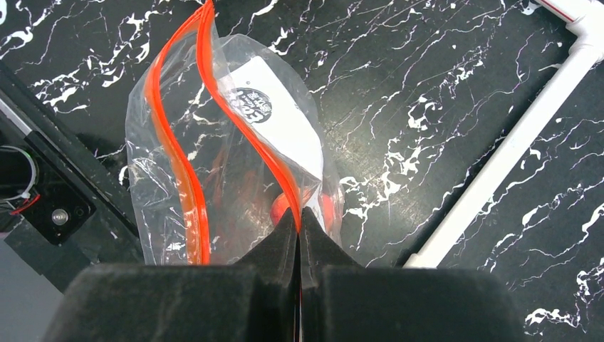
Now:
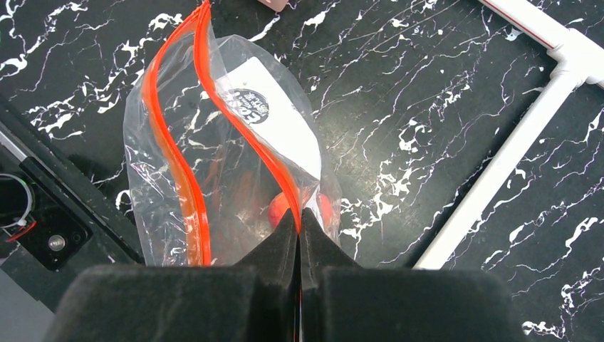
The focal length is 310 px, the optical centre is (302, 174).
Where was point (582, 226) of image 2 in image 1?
[601, 210]
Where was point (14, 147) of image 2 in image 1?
[19, 121]
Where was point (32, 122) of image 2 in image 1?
[37, 96]
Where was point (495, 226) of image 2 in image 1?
[507, 209]
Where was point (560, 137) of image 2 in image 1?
[579, 116]
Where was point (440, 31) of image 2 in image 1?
[453, 5]
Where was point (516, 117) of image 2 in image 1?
[531, 95]
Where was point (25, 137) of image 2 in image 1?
[30, 112]
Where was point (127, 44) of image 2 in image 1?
[133, 17]
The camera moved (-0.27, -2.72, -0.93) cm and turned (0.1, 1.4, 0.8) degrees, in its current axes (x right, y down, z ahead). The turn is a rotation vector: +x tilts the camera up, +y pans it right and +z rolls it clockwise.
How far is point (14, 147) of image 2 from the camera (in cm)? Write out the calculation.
Same point in image 1: (19, 121)
Lens distortion: small
With the camera's turn undone = (19, 121) rotated by (-0.1, -1.4, -0.8) degrees = (4, 124)
Shift in y = 124 − 147 = -23 px
Pixels from centre = 124 − 174 = -50 px
Depth = (focal length × move down − pixels from centre × move ahead) / shift = (310 × (-2.72) − (-50) × (-0.93)) / (-23) = (-843.2 − 46.5) / (-23) = -889.7 / (-23) = 38.7 cm
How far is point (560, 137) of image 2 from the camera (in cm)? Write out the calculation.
Same point in image 1: (579, 116)
Lens distortion: small
With the camera's turn undone = (579, 116) rotated by (-0.1, -1.4, -0.8) degrees = (565, 114)
Shift in y = 114 − 137 = -23 px
Pixels from centre = 114 − 174 = -60 px
Depth = (focal length × move down − pixels from centre × move ahead) / shift = (310 × (-2.72) − (-60) × (-0.93)) / (-23) = (-843.2 − 55.8) / (-23) = -899 / (-23) = 39.1 cm
